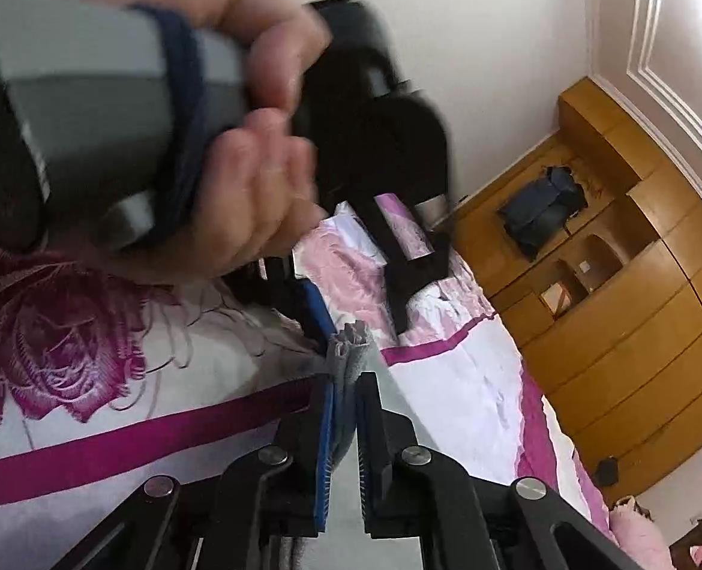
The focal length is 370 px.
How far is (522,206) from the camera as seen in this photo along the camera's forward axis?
9.562ft

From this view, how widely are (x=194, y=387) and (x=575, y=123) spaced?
3498 mm

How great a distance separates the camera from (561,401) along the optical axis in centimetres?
227.5

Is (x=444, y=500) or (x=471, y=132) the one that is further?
(x=471, y=132)

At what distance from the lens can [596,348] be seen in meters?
2.21

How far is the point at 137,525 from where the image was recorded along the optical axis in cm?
5.1

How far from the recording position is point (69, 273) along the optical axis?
0.335 ft

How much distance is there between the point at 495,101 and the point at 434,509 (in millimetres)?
2653

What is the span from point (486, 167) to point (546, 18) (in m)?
1.46

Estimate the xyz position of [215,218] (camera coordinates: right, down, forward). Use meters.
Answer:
(-0.034, -0.017, 0.086)

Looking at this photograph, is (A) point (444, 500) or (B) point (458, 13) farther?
(B) point (458, 13)

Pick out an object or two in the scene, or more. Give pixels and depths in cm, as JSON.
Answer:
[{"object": "pants", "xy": [348, 360], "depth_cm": 12.4}]

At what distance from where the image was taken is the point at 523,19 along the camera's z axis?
1.54 metres

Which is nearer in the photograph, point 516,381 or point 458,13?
point 516,381

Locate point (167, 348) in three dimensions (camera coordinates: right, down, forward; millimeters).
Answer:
(-67, 23, 121)

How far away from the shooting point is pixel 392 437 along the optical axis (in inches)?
3.55

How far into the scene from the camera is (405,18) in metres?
1.30

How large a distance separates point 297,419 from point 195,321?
0.07 metres
